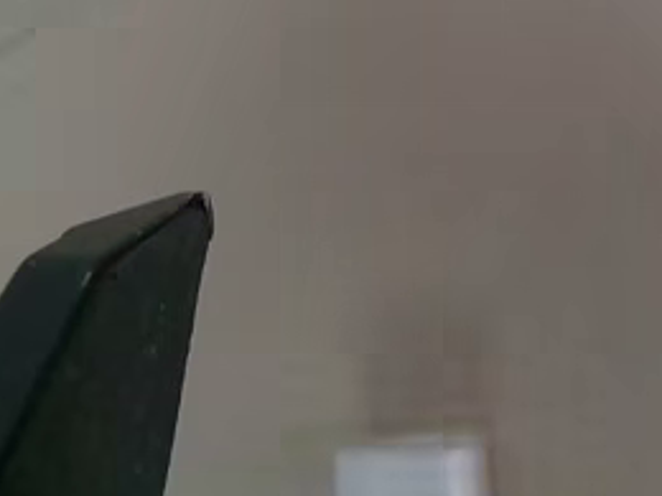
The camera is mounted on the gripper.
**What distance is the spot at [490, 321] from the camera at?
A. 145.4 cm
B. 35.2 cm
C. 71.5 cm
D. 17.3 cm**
D

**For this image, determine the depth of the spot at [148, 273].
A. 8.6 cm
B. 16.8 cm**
A

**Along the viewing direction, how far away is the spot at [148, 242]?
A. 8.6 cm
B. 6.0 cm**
A

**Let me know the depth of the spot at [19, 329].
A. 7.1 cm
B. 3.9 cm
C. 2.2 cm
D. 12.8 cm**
A

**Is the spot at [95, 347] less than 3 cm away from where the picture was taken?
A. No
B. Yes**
A

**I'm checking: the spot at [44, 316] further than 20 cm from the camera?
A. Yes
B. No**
B

